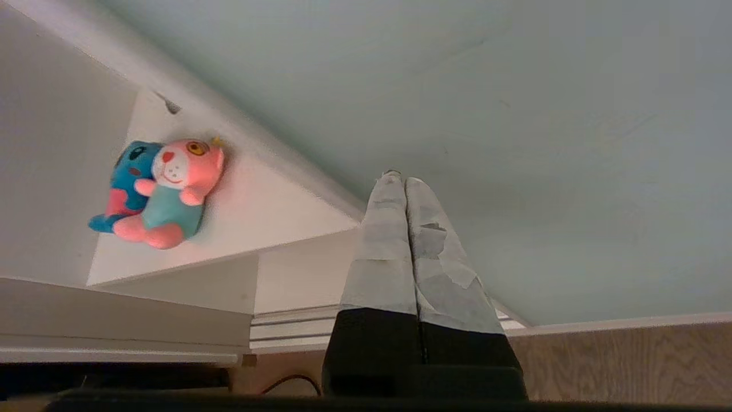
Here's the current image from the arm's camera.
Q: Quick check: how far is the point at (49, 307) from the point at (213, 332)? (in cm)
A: approx. 37.9 centimetres
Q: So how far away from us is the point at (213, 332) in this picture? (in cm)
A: approx. 96.2 centimetres
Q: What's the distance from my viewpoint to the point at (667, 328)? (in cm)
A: approx. 71.7 centimetres
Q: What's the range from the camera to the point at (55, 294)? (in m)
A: approx. 0.665 metres
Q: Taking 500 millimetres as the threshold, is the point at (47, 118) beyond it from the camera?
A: yes
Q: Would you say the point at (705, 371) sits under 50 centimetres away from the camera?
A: no
